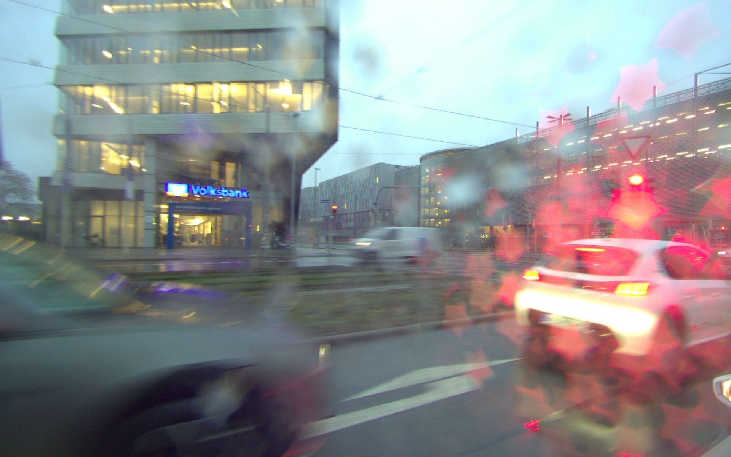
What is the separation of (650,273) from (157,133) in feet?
104

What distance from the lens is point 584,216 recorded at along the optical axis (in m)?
69.4

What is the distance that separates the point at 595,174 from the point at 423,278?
6372mm

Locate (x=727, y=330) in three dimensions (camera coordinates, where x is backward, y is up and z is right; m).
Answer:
(-5.35, -1.36, 5.13)

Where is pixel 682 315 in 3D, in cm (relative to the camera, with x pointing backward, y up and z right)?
(-435, -94, 365)

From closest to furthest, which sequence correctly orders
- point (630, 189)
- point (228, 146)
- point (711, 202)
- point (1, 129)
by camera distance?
point (630, 189) < point (1, 129) < point (228, 146) < point (711, 202)

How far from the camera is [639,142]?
442 inches

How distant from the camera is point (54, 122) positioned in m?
28.5

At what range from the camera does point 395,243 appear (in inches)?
778

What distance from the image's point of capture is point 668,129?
35.1 feet

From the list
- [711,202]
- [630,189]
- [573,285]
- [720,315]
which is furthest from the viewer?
[711,202]

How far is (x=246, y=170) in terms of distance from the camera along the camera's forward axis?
3845cm

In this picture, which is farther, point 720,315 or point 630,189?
point 630,189

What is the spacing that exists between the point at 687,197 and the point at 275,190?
59.7 metres

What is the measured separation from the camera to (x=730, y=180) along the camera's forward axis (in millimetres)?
51393

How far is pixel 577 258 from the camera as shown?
4.63m

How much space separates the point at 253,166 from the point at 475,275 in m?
31.9

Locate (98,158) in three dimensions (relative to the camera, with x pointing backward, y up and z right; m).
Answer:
(-29.62, 5.51, -21.33)

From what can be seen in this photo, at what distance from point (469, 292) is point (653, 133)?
767cm

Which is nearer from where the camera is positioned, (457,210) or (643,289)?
(643,289)

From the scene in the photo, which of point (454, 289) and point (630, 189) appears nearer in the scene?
point (454, 289)

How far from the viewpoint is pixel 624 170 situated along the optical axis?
11485 millimetres

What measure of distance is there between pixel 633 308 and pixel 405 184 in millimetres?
27678
